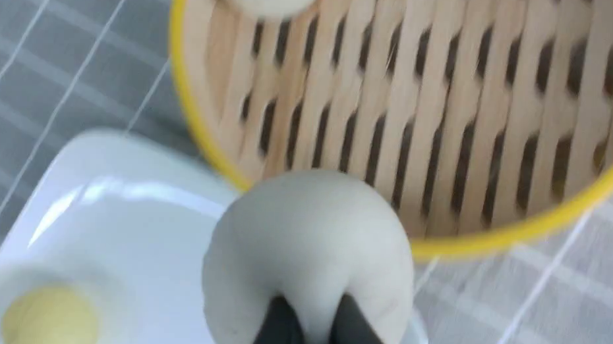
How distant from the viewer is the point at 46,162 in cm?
36.1

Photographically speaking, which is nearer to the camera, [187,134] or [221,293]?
[221,293]

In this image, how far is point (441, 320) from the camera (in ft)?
0.982

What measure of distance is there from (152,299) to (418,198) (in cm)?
15.7

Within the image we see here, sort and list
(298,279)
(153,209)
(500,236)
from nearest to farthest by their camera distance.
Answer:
1. (298,279)
2. (500,236)
3. (153,209)

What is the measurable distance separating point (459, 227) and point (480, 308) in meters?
0.048

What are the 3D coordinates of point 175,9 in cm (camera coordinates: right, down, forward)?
(-6.2, -7.8, 28.6)

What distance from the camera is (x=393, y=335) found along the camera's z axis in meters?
0.129

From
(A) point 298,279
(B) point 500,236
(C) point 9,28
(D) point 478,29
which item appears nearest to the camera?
(A) point 298,279

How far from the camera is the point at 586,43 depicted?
278 mm

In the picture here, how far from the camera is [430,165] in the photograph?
289 millimetres

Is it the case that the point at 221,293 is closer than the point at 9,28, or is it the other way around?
the point at 221,293

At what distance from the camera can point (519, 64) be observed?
0.929ft

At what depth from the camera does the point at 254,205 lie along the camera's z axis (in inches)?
4.65

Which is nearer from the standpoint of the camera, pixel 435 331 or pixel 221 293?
pixel 221 293

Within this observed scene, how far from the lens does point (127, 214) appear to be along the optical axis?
335 millimetres

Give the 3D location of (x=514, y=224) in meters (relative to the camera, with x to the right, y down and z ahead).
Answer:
(0.093, 0.024, 0.271)

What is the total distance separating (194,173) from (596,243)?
0.673 ft

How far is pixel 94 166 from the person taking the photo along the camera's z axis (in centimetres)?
33.0

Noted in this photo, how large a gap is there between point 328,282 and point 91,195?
0.863ft

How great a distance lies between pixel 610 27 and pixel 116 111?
0.263m

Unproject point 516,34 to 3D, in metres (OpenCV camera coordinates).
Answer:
(0.099, -0.065, 0.287)

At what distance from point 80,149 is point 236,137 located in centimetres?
9.7
